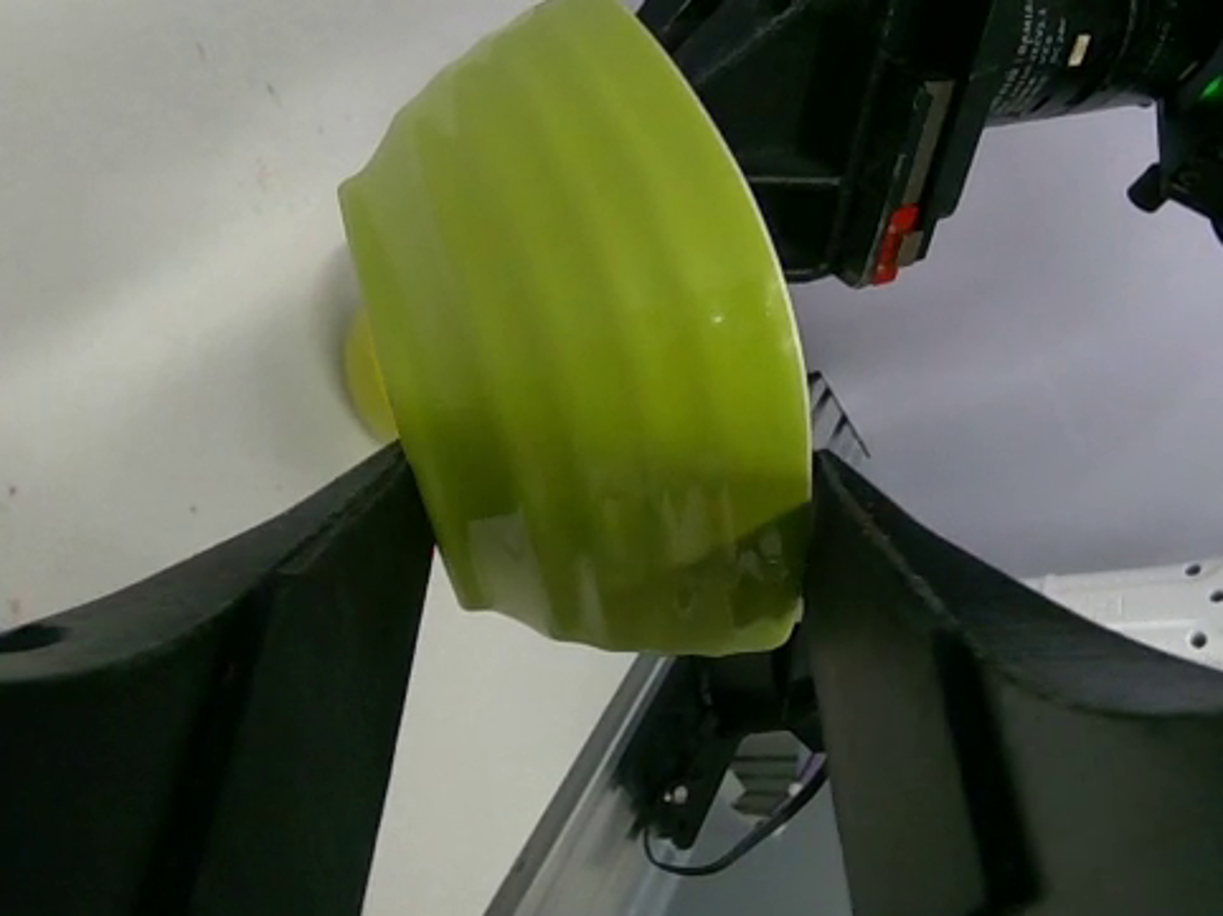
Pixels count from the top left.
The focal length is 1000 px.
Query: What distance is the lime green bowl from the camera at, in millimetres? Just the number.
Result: 119
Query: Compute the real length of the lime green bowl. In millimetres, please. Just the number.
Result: 92
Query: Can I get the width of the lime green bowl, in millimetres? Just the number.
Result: 54
